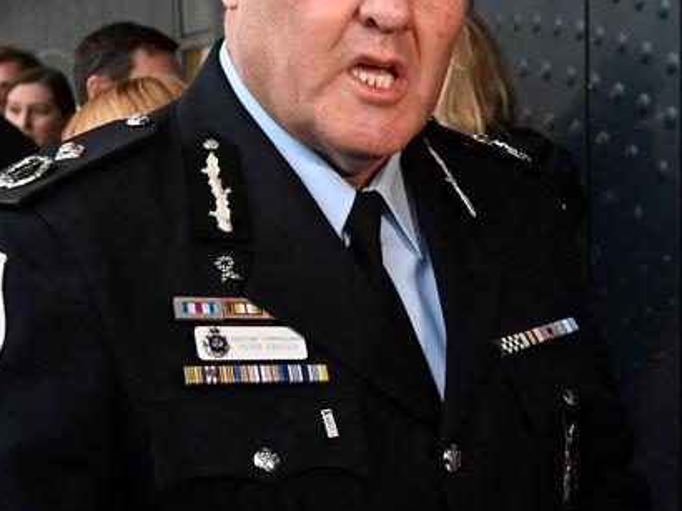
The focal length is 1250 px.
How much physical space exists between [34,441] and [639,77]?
278 centimetres

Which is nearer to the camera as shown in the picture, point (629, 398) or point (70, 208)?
point (70, 208)

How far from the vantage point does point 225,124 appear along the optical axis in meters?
1.36

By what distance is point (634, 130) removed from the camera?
11.8 ft

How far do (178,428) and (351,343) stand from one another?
0.64 ft

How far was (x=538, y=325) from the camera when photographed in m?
1.45

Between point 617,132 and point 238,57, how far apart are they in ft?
8.21

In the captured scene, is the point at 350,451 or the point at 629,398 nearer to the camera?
the point at 350,451

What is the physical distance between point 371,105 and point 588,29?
2.69 metres

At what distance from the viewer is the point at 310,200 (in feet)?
4.34

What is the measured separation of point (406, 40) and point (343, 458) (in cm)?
43

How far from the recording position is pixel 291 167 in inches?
53.1

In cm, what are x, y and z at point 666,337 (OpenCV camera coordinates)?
(93, 23, 351)

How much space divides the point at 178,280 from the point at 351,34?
0.98ft

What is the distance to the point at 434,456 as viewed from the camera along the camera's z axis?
4.15 ft

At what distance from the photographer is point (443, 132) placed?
64.8 inches

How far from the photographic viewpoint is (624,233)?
12.0 ft

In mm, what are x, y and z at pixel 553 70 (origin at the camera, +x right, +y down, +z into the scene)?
(681, -592, 3996)

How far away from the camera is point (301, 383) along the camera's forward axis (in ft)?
4.06

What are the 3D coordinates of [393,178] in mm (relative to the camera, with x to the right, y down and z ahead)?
(62, -88, 1453)

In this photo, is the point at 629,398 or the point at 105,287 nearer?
the point at 105,287
